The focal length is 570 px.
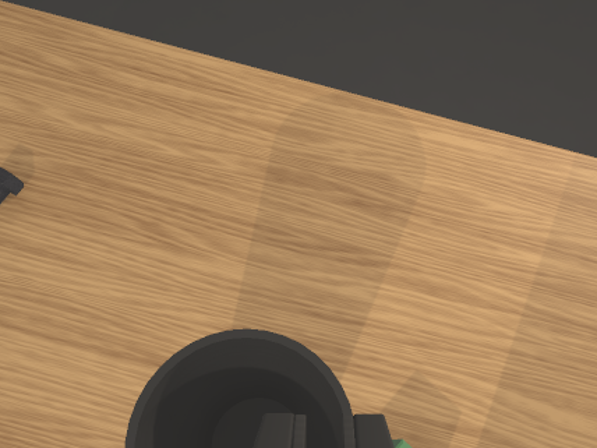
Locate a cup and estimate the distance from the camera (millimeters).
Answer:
(218,430), 272 millimeters

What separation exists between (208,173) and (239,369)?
0.138m

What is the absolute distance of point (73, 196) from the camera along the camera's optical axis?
0.320m

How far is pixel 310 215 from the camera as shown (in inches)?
12.56

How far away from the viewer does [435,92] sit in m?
1.097

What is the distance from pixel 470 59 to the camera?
1.128 meters

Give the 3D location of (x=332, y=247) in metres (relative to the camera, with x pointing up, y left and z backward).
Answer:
(-0.013, -0.019, -0.312)

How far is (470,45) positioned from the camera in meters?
1.141

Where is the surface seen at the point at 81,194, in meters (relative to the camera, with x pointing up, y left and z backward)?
(0.016, 0.120, -0.321)

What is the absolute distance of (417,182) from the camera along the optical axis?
328 mm

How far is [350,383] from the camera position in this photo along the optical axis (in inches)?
11.22

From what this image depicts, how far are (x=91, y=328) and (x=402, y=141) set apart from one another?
202mm

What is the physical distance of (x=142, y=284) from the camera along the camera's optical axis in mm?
302

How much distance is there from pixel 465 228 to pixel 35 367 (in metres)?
0.238
